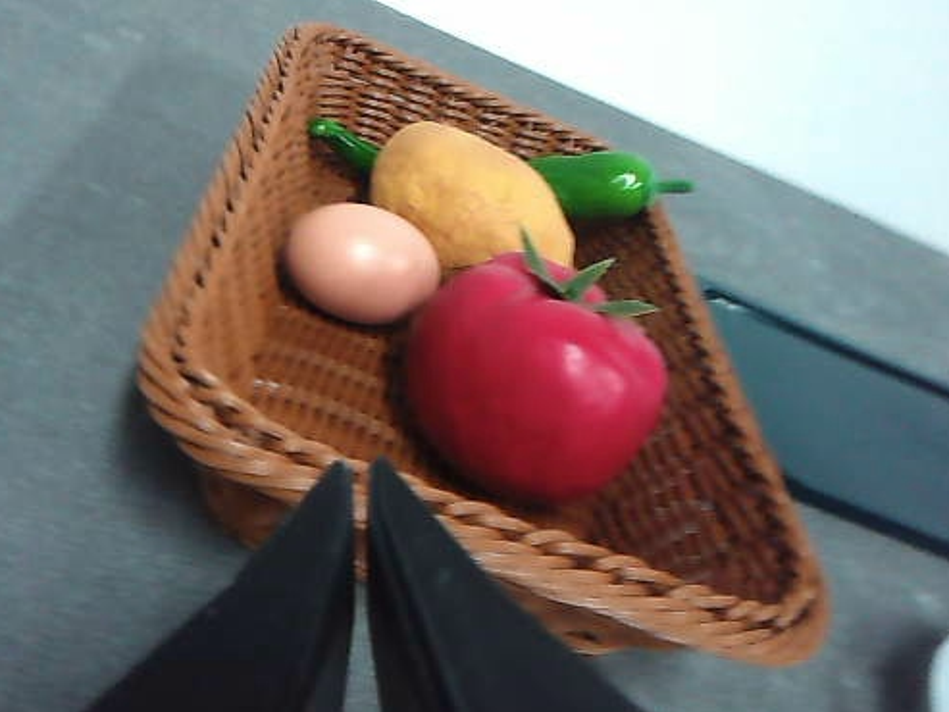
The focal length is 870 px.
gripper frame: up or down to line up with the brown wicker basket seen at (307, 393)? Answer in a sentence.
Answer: Move the gripper down.
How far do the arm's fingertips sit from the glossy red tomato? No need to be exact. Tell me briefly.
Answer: approx 14cm
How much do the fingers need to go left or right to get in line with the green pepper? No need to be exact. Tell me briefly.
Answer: Maybe 11cm right.
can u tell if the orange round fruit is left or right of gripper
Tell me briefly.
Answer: Looks like right.
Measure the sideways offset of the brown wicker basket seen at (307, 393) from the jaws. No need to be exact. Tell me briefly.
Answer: 2cm left, more or less.
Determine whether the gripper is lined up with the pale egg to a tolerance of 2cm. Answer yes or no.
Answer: no
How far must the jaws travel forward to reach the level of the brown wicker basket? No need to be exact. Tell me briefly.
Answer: Roughly 16cm.
